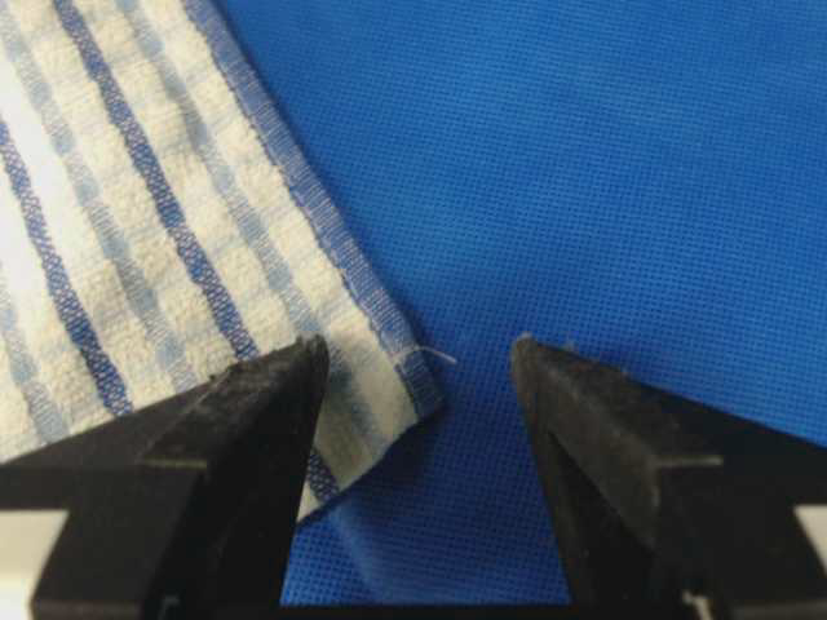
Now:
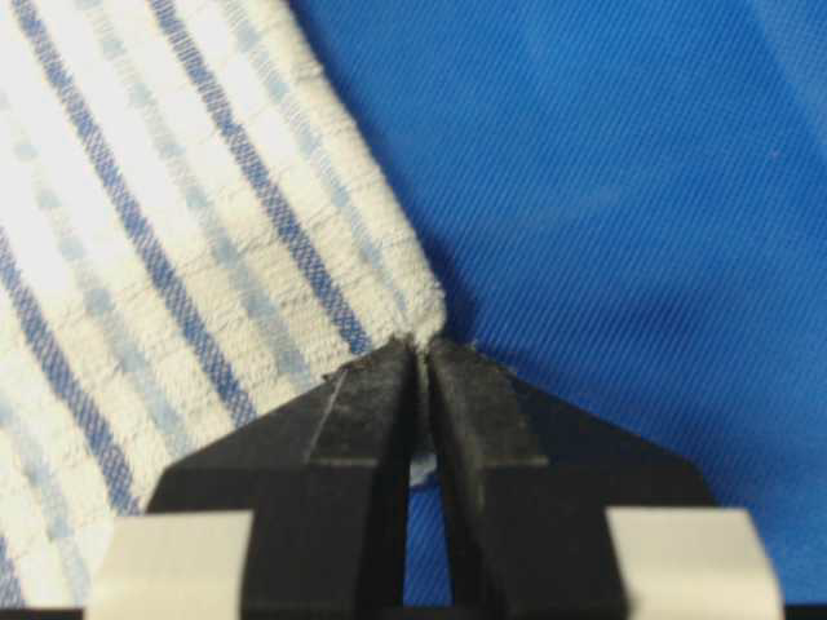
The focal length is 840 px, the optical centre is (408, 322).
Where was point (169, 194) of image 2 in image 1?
out of view
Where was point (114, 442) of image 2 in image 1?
out of view
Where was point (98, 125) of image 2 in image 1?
out of view
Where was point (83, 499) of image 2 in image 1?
out of view
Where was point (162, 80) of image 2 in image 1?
out of view
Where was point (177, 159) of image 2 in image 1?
out of view
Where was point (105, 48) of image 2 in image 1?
out of view
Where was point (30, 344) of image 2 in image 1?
out of view
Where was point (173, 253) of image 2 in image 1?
out of view
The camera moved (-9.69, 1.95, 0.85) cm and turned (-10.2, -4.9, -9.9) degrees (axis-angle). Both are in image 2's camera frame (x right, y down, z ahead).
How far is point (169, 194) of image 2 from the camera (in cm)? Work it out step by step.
Same point in image 1: out of view, so can't triangulate
Estimated depth ≈ 17.3 cm
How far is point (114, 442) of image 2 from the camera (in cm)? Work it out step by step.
Same point in image 1: out of view, so can't triangulate
Estimated depth ≈ 17.0 cm
